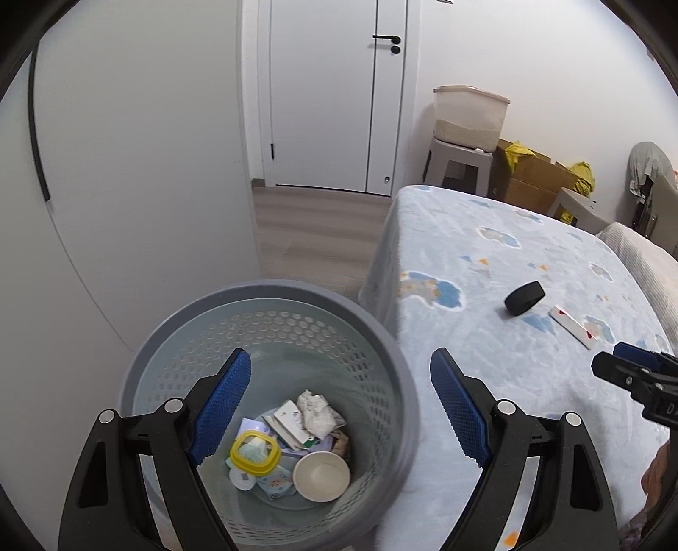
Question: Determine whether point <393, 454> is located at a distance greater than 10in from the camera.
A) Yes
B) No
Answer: B

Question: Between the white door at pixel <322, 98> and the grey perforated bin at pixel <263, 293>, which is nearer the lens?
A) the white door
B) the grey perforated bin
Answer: B

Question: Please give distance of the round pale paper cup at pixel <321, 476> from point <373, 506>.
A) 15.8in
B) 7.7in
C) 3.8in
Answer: B

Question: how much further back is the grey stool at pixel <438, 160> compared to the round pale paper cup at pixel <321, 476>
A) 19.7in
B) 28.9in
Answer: B

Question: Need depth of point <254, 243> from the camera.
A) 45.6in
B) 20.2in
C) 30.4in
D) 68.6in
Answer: C

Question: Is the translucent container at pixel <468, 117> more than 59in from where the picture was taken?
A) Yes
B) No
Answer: B

